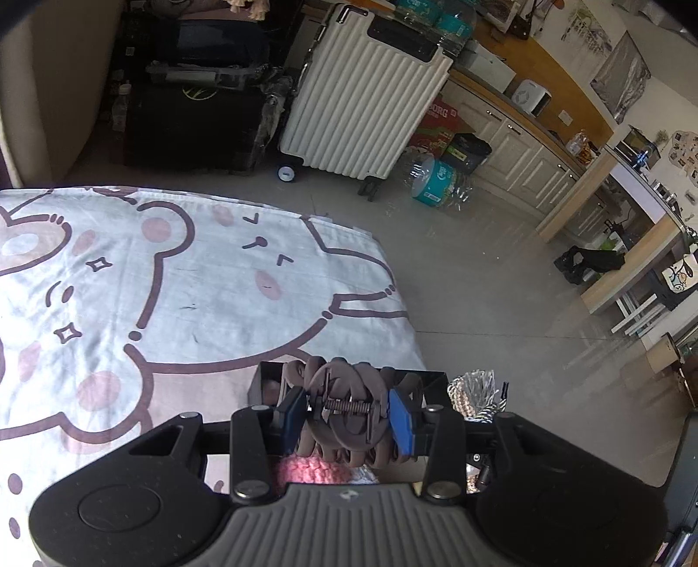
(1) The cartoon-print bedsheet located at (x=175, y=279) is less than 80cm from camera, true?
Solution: yes
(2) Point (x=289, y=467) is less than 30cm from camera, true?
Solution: yes
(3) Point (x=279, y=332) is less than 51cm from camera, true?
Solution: yes
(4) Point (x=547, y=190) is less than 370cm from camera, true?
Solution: yes
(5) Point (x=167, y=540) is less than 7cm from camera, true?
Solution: yes
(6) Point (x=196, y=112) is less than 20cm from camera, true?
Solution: no
